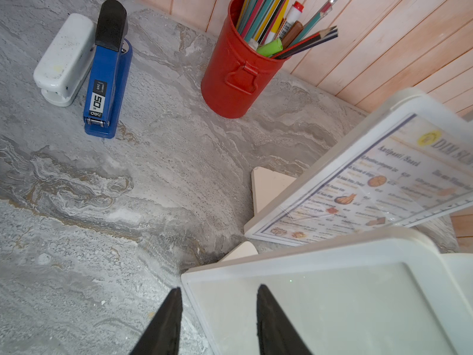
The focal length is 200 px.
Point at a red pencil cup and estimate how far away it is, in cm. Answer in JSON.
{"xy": [238, 73], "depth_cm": 24.8}
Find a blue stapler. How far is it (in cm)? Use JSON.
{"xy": [112, 57], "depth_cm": 22.8}
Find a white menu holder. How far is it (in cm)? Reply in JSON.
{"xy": [369, 292], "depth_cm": 9.4}
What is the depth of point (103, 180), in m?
0.234
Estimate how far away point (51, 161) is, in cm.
22.0
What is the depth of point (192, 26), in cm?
35.3
